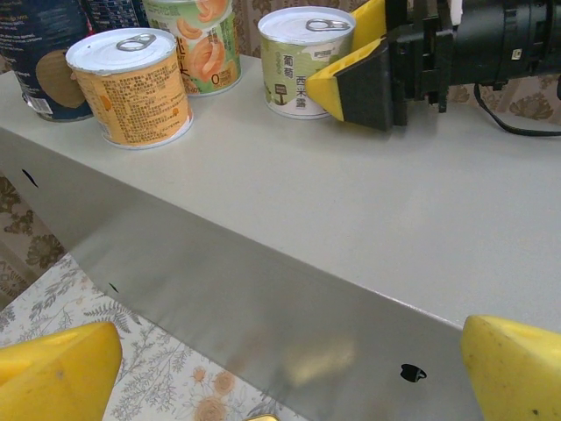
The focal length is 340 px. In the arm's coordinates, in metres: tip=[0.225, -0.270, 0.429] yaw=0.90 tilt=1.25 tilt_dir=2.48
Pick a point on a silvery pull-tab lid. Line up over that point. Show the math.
Silvery pull-tab lid: at (318, 25)
Spot straight below the gripper: (295, 406)
Error right in the picture ≈ 0.028 m
Error up in the picture ≈ 0.240 m
Picture right, in the arm's axes = (cos(yaw), sin(yaw)) = (cos(0.90), sin(0.90)) = (0.622, 0.783)
Picture up, in the arm's axes = (-sin(yaw), cos(yaw)) = (-0.783, 0.622)
Move = error right · picture right + error up · picture up = 0.028 · (0.622, 0.783) + 0.240 · (-0.783, 0.622) = (-0.171, 0.171) m
New position = tip + move = (0.225, -0.270) + (-0.171, 0.171) = (0.054, -0.099) m
Distance to move = √((-0.171)² + 0.171²) = 0.242 m
Already lined up (within 0.02 m)? 0.242 ≥ 0.02, so no
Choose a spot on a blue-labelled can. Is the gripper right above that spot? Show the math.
Blue-labelled can: at (39, 30)
Spot straight below the gripper: (295, 406)
Error right in the picture ≈ -0.170 m
Error up in the picture ≈ 0.216 m
Picture right, in the arm's axes = (cos(yaw), sin(yaw)) = (cos(0.90), sin(0.90)) = (0.622, 0.783)
Picture up, in the arm's axes = (-sin(yaw), cos(yaw)) = (-0.783, 0.622)
Move = error right · picture right + error up · picture up = -0.170 · (0.622, 0.783) + 0.216 · (-0.783, 0.622) = (-0.275, 0.001) m
New position = tip + move = (0.225, -0.270) + (-0.275, 0.001) = (-0.050, -0.269) m
Distance to move = √((-0.275)² + 0.001²) = 0.275 m
Lined up (within 0.02 m)? 0.275 ≥ 0.02, so no
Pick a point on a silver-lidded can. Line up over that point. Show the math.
Silver-lidded can: at (307, 39)
Spot straight below the gripper: (295, 406)
Error right in the picture ≈ 0.018 m
Error up in the picture ≈ 0.216 m
Picture right, in the arm's axes = (cos(yaw), sin(yaw)) = (cos(0.90), sin(0.90)) = (0.622, 0.783)
Picture up, in the arm's axes = (-sin(yaw), cos(yaw)) = (-0.783, 0.622)
Move = error right · picture right + error up · picture up = 0.018 · (0.622, 0.783) + 0.216 · (-0.783, 0.622) = (-0.158, 0.148) m
New position = tip + move = (0.225, -0.270) + (-0.158, 0.148) = (0.067, -0.122) m
Distance to move = √((-0.158)² + 0.148²) = 0.216 m
Already lined up (within 0.02 m)? 0.216 ≥ 0.02, so no
